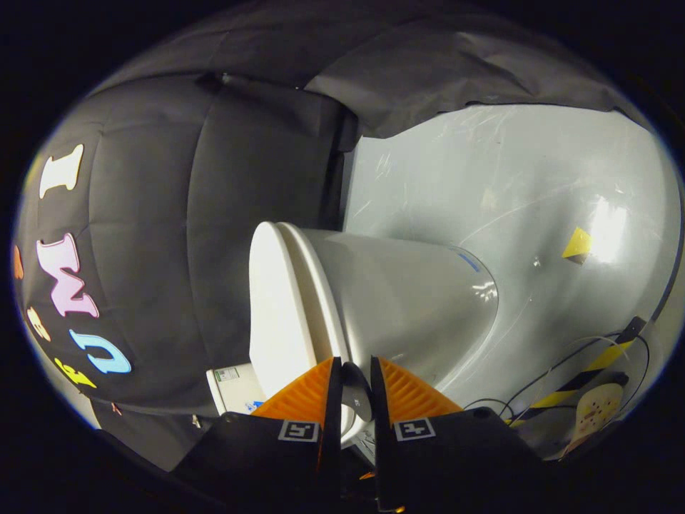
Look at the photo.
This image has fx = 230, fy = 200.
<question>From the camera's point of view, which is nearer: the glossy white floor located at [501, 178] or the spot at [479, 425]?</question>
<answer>The closer one is the spot at [479, 425].</answer>
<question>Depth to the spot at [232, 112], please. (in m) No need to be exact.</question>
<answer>Estimated at 0.48 metres.</answer>
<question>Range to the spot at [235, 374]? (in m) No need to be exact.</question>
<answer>Depth: 0.48 metres.</answer>
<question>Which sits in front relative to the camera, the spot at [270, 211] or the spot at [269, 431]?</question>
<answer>The spot at [269, 431], I think.</answer>
